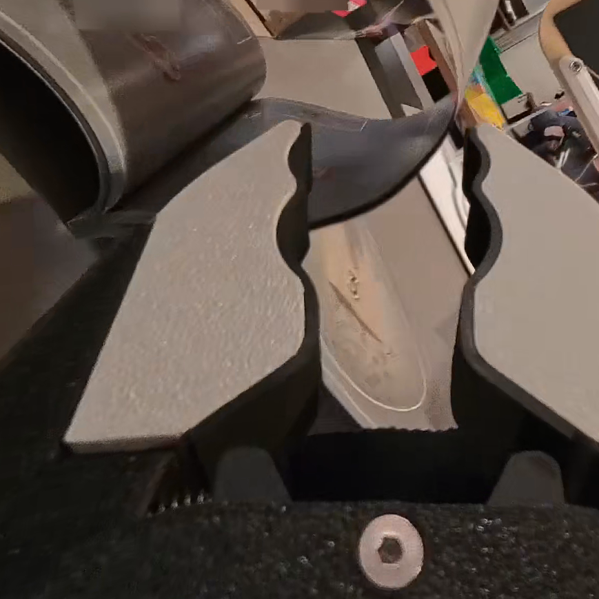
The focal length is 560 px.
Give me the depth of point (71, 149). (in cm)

18.4 cm

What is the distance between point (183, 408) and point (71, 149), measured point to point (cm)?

14.0 cm

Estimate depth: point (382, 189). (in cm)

13.9 cm

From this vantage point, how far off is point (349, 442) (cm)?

21.0 cm

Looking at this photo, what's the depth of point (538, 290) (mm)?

80 mm

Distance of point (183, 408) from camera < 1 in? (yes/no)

no

